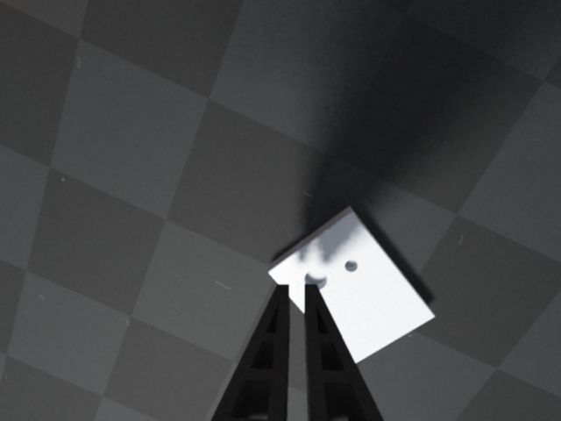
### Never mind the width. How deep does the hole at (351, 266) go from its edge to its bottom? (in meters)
0.005

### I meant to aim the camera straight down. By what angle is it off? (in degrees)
16

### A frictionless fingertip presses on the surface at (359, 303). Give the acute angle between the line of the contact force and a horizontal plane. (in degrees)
90

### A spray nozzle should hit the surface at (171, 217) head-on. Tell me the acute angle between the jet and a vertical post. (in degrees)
0

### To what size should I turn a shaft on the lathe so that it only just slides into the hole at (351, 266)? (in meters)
0.006

